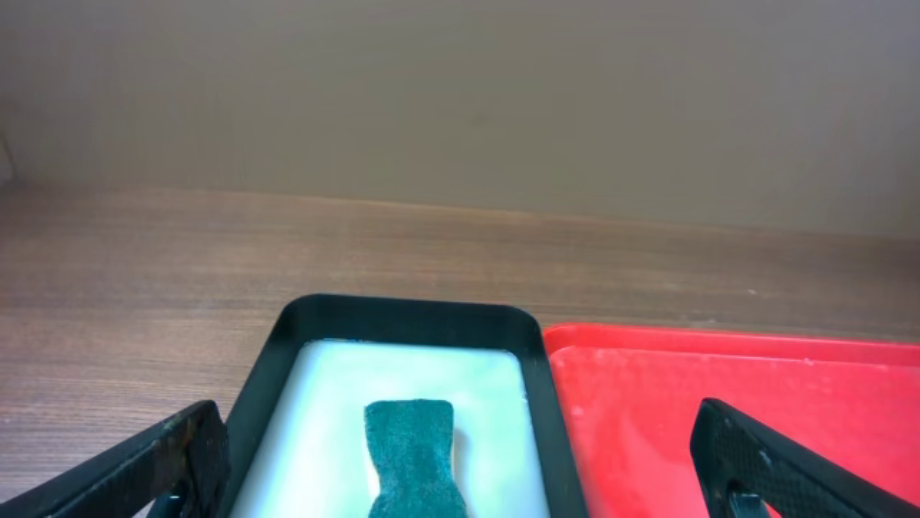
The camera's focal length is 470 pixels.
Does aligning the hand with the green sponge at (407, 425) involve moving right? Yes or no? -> no
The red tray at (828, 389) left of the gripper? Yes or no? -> no
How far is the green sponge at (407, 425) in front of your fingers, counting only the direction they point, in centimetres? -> It's 12.9 cm.
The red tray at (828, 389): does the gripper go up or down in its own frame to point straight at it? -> It's down in the gripper's frame.
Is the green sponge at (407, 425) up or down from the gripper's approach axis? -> Move down.
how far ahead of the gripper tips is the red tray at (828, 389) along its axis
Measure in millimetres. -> 216 mm in the pointing direction.
